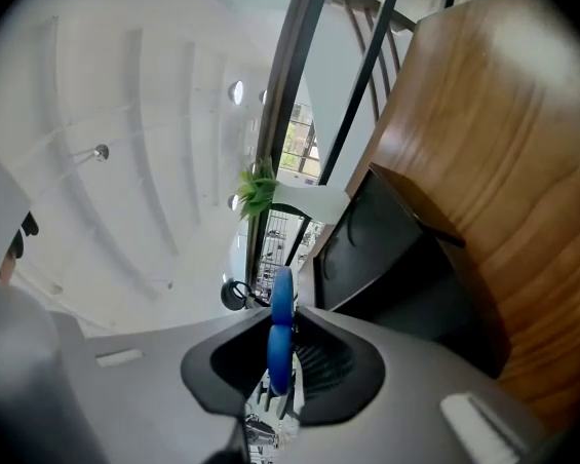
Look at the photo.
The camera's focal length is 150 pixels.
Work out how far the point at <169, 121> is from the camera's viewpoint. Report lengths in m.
About 2.55 meters
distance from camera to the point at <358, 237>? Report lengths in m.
About 0.22 meters
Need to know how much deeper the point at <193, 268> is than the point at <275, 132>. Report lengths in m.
About 4.19 meters
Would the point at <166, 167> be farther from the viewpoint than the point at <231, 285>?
Yep
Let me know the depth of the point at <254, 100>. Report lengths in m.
About 4.67 meters
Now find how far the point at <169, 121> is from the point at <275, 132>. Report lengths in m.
About 4.07 meters
